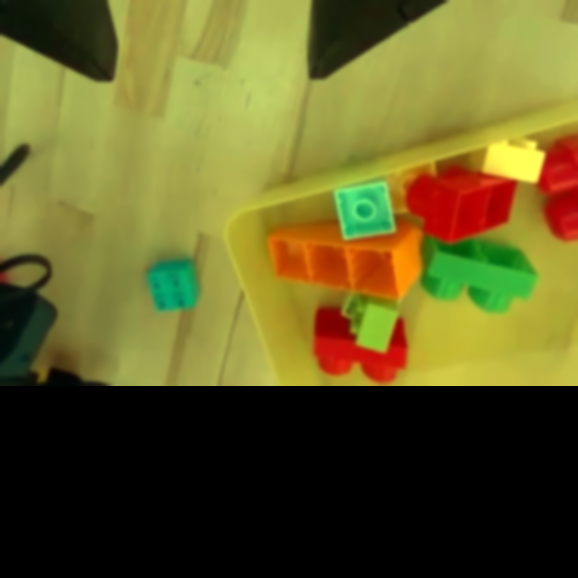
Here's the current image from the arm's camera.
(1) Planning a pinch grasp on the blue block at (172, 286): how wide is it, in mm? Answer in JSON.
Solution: {"value_mm": 39}
